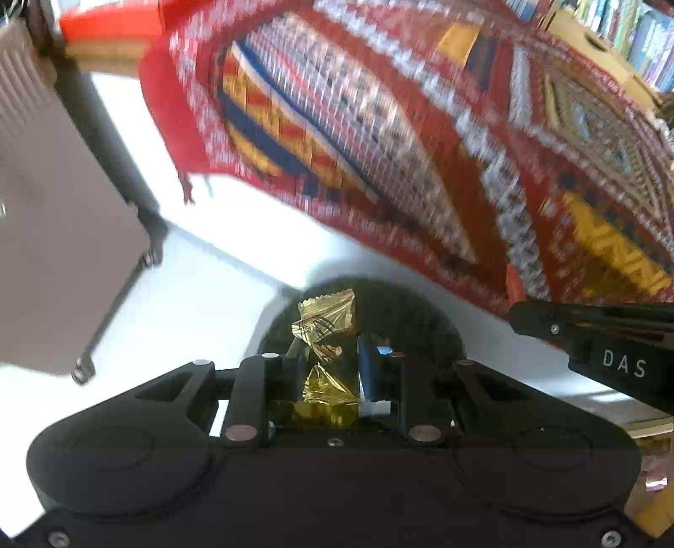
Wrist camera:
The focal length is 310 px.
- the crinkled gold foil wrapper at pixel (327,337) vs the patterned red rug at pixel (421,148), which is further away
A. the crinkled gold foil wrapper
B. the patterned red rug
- B. the patterned red rug
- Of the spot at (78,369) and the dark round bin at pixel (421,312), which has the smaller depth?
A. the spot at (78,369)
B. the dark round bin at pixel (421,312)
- B. the dark round bin at pixel (421,312)
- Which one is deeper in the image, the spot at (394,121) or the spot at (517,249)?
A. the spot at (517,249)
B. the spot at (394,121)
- A. the spot at (517,249)
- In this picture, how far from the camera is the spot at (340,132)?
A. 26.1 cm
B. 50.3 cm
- A. 26.1 cm
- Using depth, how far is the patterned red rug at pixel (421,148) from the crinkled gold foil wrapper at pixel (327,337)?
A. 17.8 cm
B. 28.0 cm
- A. 17.8 cm
